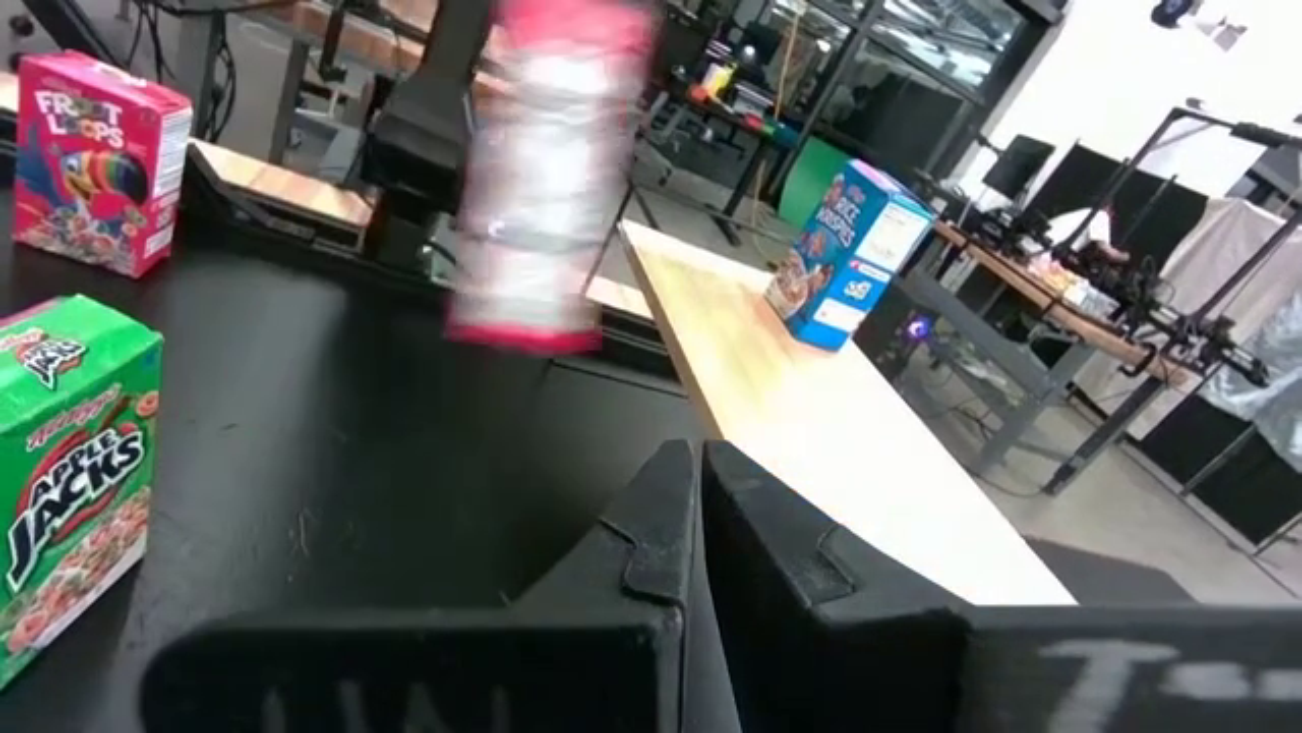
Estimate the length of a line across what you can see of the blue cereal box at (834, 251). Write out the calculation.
Physical span: about 7.5 cm
Edges: (805, 230), (886, 288)
Apparent span = sqrt((886 - 805)^2 + (288 - 230)^2) = 100 px
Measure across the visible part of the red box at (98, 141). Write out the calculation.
Physical span: about 12.5 cm
Edges: (80, 260), (110, 67)
Apparent span = sqrt((110 - 80)^2 + (260 - 67)^2) = 195 px
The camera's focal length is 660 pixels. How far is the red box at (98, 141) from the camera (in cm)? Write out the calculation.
Depth = focal length * physical span / apparent span = 660 * 12.5 / 195 = 42.3 cm
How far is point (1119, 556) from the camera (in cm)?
297.9
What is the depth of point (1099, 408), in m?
3.552
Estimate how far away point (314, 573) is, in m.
0.330
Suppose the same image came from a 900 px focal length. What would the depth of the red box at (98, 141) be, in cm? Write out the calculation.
Depth = focal length * physical span / apparent span = 900 * 12.5 / 195 = 57.7 cm
